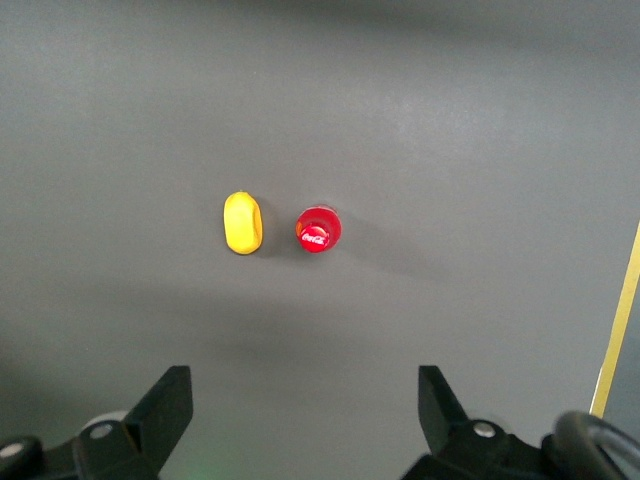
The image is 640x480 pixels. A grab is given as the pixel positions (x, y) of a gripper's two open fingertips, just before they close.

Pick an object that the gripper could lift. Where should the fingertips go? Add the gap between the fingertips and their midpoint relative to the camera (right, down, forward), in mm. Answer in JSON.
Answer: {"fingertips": [[222, 223], [269, 222]], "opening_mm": 63, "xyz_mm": [-106, -24, 520]}

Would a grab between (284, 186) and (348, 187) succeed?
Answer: No

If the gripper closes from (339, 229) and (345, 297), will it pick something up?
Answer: No

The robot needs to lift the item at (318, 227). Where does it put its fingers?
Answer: [[294, 217], [341, 235]]

